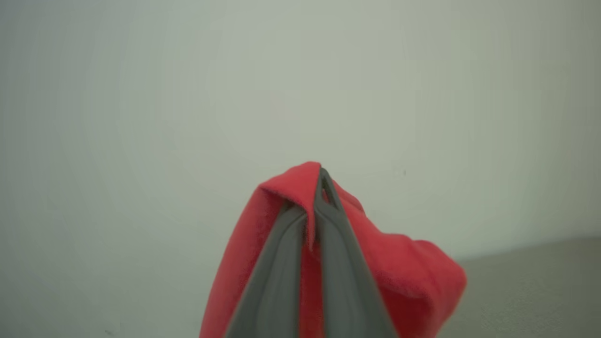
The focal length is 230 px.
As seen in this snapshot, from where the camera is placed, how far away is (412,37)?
0.47m
